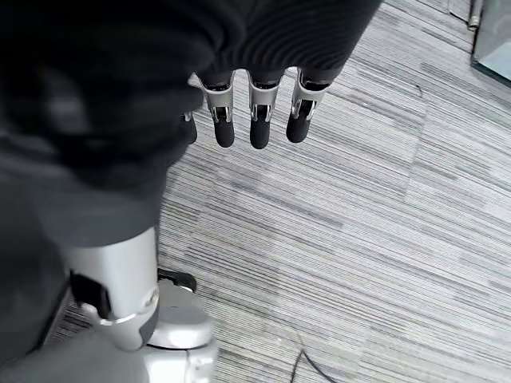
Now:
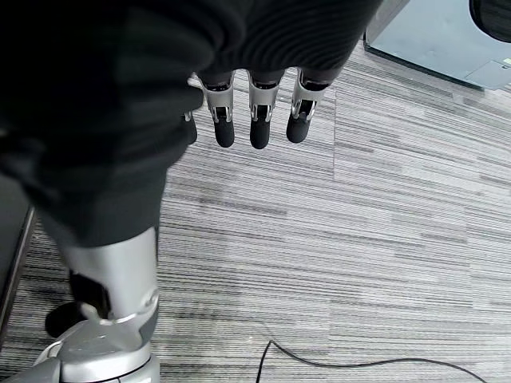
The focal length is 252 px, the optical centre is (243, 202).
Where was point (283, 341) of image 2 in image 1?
[311, 352]
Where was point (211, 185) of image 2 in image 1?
[271, 181]
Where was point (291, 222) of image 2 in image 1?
[346, 236]
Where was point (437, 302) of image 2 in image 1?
[488, 358]
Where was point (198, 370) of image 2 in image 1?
[223, 355]
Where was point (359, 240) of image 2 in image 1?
[417, 272]
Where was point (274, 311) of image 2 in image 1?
[308, 321]
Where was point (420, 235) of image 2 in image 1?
[488, 283]
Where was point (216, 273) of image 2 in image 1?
[259, 268]
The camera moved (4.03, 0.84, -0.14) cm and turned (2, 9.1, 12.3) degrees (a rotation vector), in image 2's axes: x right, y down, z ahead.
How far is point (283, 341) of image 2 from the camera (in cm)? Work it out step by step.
In image 1: (311, 352)
Lens distortion: small
Without the rotation = (311, 352) rotated by (-2, -9.1, -12.3) degrees = (301, 344)
Parallax in x = 301 - 283 = 18 px
Pixels from centre = 301 - 243 = 58 px
Depth = (focal length * move right - pixels from centre * move ahead) / parallax = (252 * 4.03 - 58 * (-0.14)) / 18 = (1015.56 - (-8.12)) / 18 = 1023.68 / 18 = 56.9 cm
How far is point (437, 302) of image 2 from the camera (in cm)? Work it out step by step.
In image 1: (488, 358)
Lens distortion: too large to triangulate
Estimated depth ~ 70.5 cm
